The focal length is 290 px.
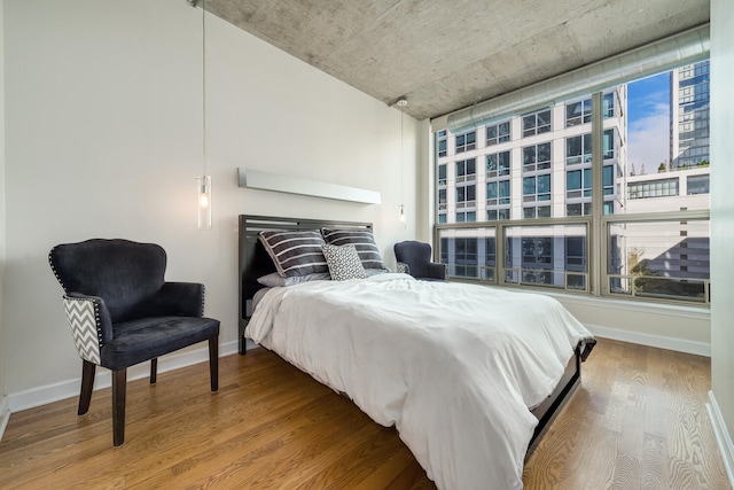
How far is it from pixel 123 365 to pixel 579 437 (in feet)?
7.67

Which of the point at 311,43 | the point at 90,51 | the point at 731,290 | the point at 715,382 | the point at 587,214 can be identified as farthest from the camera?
the point at 587,214

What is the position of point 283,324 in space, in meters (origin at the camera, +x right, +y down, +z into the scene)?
(-0.57, 0.54, 2.00)

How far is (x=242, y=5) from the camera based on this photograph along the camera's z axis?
2455mm

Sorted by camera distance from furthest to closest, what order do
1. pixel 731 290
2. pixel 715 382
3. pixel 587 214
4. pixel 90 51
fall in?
pixel 587 214
pixel 90 51
pixel 715 382
pixel 731 290

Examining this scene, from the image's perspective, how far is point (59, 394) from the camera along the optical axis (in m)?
1.88

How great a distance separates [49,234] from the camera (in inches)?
73.6

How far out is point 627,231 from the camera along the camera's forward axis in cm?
318

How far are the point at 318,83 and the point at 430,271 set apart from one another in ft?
8.71

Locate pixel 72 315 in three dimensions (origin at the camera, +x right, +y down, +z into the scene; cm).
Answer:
(-156, 37, 156)

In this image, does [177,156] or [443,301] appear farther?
[177,156]

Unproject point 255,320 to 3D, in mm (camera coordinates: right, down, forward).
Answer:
(-858, 581, 2260)

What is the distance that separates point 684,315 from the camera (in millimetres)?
2707

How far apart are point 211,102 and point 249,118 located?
0.34 m

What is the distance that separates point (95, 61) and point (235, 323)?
7.21 feet

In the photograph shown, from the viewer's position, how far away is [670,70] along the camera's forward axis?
9.21ft

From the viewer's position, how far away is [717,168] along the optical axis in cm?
157

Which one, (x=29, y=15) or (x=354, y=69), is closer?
(x=29, y=15)

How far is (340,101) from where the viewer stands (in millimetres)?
3586

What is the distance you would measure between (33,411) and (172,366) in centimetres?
73

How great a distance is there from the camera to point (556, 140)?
143 inches

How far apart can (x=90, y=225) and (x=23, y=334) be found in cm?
74

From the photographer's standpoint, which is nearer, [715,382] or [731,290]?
[731,290]
